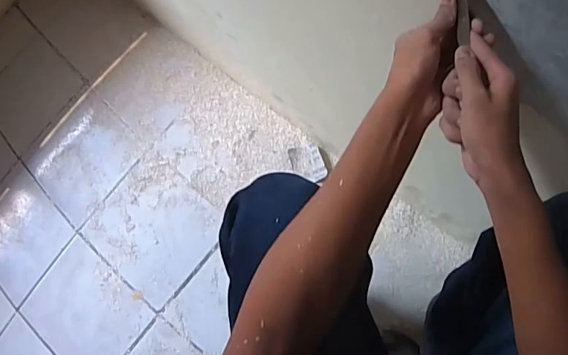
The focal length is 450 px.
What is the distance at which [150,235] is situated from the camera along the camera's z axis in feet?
3.618

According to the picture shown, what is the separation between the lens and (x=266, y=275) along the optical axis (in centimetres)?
39.0

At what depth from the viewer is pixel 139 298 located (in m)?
1.060

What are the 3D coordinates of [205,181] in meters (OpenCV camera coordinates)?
(-0.197, 0.012, 1.130)

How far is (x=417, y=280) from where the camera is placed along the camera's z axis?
1.033 meters

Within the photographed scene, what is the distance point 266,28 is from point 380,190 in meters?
0.506

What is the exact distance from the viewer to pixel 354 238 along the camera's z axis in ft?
1.333

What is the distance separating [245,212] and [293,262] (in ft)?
0.357

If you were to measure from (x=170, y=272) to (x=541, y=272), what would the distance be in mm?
886

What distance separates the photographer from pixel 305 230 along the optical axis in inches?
15.59

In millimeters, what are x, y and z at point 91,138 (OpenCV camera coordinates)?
(-534, -90, 1166)

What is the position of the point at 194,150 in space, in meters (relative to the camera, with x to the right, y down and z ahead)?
(-0.231, -0.064, 1.151)

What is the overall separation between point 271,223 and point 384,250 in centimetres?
68.3

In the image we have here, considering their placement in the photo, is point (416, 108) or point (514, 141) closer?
point (514, 141)

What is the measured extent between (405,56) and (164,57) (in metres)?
0.944

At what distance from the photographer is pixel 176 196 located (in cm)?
112.2

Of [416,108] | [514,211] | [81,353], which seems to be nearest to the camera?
[514,211]

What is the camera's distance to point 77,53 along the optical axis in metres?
1.251

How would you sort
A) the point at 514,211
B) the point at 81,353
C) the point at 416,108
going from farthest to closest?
the point at 81,353 > the point at 416,108 > the point at 514,211

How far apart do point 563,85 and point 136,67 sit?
1.108m

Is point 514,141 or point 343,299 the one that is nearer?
point 514,141

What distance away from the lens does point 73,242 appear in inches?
42.93
